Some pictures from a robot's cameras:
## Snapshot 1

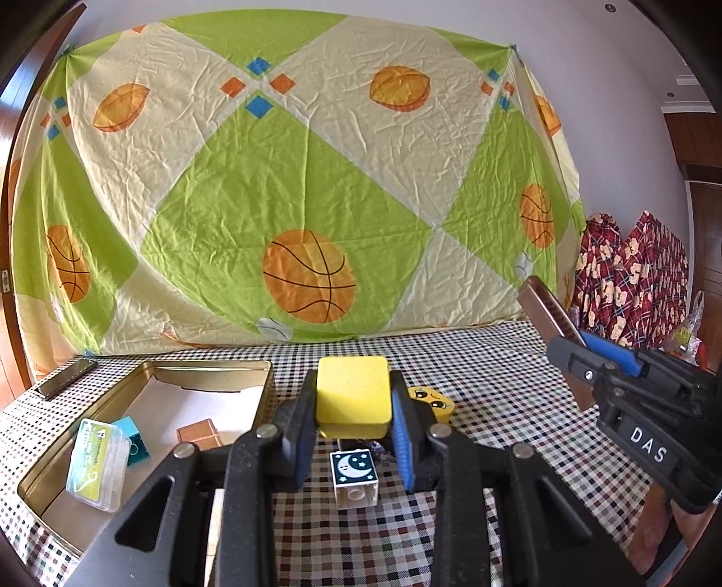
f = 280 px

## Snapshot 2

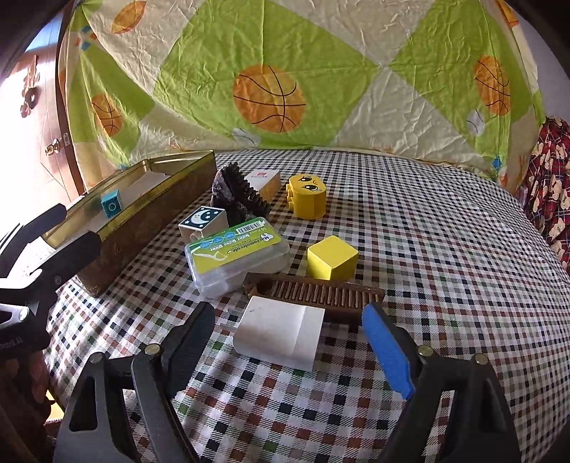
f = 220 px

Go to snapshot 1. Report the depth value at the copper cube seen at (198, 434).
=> roughly 8.3 inches
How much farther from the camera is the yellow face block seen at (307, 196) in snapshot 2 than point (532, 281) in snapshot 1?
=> 2.5 inches
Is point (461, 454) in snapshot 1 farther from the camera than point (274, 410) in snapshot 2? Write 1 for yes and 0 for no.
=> 0
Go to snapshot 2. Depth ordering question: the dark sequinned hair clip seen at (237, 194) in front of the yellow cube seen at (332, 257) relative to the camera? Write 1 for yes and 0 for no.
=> 0
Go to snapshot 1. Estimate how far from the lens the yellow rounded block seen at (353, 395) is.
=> roughly 4.0 inches
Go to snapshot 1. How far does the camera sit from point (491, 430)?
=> roughly 9.6 inches
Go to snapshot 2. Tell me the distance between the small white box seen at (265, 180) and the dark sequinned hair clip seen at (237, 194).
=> roughly 2.7 inches
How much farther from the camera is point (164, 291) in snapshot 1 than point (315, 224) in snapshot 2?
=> 7.0 inches
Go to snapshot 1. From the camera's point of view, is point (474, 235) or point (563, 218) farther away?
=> point (563, 218)
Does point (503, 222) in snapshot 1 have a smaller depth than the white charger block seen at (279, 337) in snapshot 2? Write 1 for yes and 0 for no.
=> 0
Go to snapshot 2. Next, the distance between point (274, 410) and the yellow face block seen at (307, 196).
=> roughly 7.5 inches
